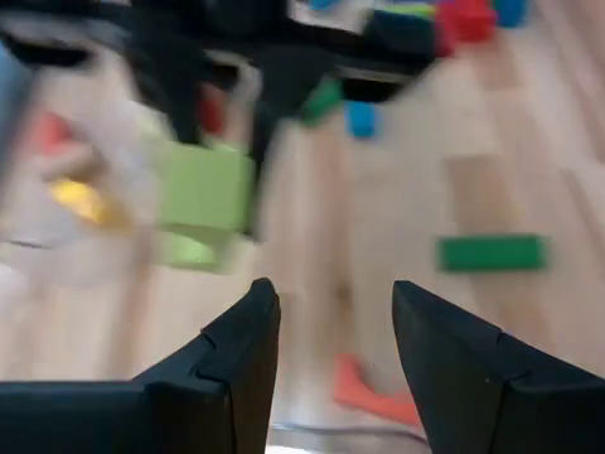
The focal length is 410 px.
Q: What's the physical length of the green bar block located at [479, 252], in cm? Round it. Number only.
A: 7
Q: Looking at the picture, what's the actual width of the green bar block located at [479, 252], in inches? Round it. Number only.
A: 1
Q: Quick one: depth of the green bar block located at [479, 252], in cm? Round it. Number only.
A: 30
